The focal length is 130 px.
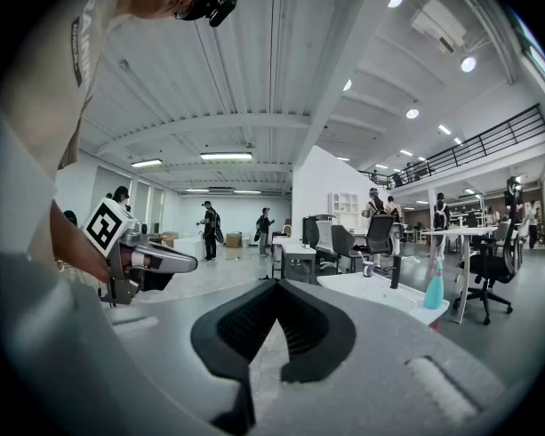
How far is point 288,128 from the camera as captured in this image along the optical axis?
2.176m

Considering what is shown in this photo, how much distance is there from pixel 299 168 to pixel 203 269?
3.461 m

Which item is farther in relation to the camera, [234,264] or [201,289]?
[234,264]

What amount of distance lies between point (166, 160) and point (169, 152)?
0.627m

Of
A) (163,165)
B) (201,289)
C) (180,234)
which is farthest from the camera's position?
(180,234)

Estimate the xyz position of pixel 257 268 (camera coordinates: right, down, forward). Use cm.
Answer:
(-38.6, 127.5, 331.1)

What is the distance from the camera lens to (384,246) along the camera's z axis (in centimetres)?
170.5

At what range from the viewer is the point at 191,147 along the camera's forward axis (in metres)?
2.671

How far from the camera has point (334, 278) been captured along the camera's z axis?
781 millimetres

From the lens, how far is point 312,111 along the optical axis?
5.392ft

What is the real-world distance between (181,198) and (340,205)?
6242 mm

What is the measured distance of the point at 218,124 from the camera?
1.784 meters

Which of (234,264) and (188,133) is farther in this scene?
(234,264)

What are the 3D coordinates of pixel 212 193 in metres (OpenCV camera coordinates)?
(-2.549, -1.023, 5.392)

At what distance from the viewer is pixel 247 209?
5459 mm

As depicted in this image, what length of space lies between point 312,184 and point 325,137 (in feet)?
14.186

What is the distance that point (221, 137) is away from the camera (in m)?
2.430

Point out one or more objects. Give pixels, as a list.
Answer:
- bottle (433, 290)
